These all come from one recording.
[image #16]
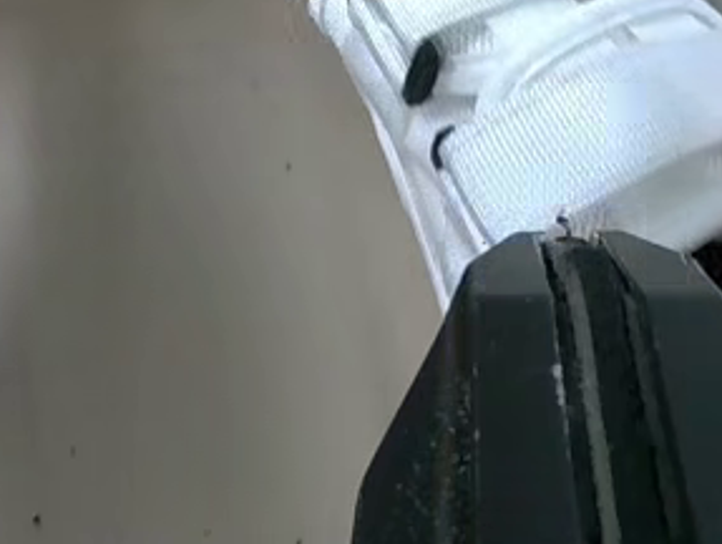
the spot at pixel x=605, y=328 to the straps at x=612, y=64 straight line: 10.2 cm
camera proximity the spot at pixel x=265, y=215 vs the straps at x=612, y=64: The straps at x=612, y=64
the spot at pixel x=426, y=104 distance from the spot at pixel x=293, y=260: 6.4 cm
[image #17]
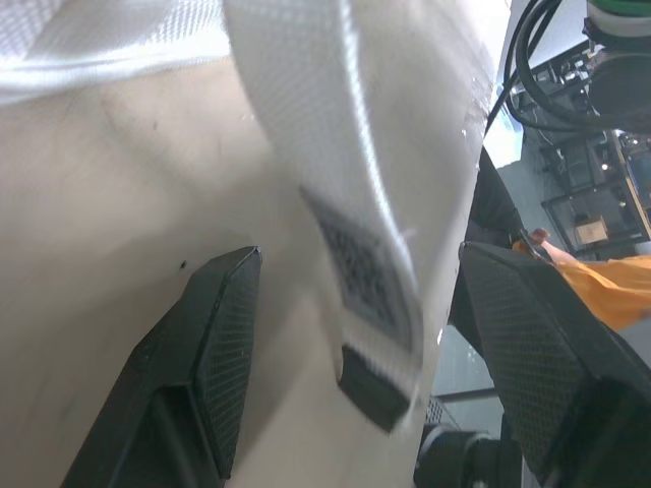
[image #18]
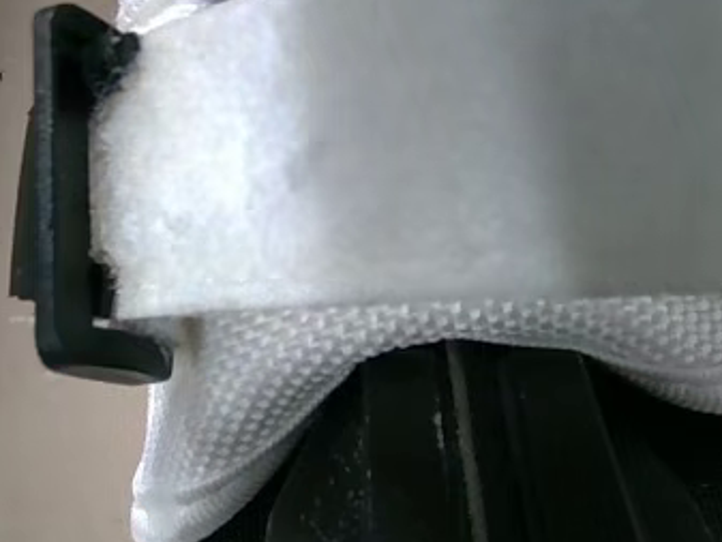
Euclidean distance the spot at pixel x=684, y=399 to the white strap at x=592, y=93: 3.7 cm
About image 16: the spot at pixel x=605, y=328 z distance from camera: 7.0 cm
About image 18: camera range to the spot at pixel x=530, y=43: 5.5 cm
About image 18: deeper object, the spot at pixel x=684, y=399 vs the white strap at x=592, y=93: The spot at pixel x=684, y=399
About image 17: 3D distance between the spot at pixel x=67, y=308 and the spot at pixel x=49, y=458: 2.5 cm
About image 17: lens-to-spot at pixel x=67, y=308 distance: 7.3 cm
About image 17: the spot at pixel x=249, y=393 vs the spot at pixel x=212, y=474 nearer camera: The spot at pixel x=212, y=474
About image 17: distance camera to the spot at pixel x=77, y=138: 8.1 cm
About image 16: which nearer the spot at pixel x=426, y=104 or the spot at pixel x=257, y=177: The spot at pixel x=426, y=104
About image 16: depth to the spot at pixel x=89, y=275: 24.0 cm
